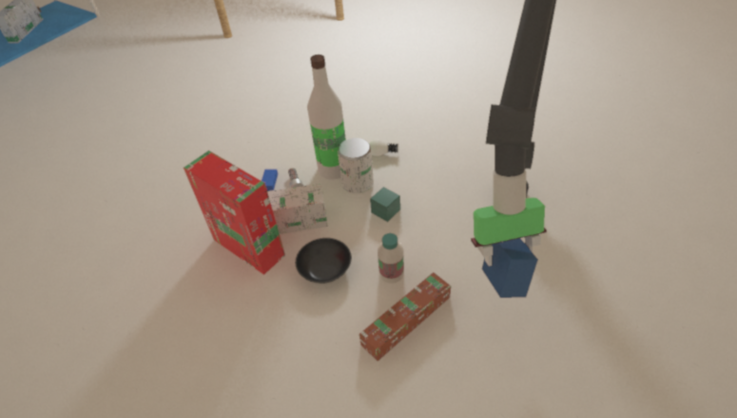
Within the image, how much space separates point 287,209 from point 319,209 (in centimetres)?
6.5

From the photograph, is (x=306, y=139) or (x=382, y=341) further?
(x=306, y=139)

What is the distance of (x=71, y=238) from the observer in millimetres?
1177

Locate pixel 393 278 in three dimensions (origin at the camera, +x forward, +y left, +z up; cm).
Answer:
(103.0, -4.8, -13.5)

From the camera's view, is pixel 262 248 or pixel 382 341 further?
pixel 262 248

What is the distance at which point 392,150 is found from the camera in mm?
1283

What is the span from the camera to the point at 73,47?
1772 millimetres

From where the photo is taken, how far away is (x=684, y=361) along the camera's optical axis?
892 mm

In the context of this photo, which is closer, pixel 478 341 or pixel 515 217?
pixel 515 217

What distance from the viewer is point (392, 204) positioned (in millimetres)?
1129

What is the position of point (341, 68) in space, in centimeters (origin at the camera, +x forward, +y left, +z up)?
(159.0, 8.0, 42.4)

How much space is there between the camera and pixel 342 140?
3.915ft

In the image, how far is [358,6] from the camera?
1861mm

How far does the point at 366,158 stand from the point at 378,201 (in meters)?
0.099

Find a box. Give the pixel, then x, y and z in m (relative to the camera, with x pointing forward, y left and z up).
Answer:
(236, 210), at (0.954, 0.237, -0.003)

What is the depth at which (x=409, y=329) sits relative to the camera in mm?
953

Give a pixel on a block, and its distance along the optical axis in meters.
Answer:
(385,204), 1.124 meters

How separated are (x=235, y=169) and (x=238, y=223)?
10.0 centimetres

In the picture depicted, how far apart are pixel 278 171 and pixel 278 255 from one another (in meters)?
0.277
